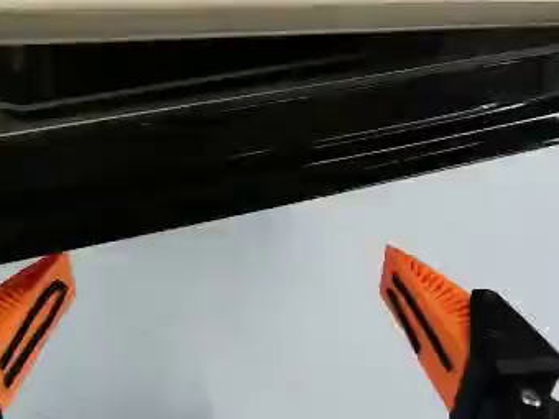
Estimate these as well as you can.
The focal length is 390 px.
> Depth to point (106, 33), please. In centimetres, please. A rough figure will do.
I'd estimate 13 centimetres.
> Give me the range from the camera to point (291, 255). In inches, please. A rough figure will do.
38 inches, roughly.
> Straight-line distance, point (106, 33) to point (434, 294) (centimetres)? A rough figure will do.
Around 15 centimetres, point to point.
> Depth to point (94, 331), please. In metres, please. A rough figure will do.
Around 0.83 metres.
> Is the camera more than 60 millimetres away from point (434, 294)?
Yes.
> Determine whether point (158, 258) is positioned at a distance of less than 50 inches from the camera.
Yes.
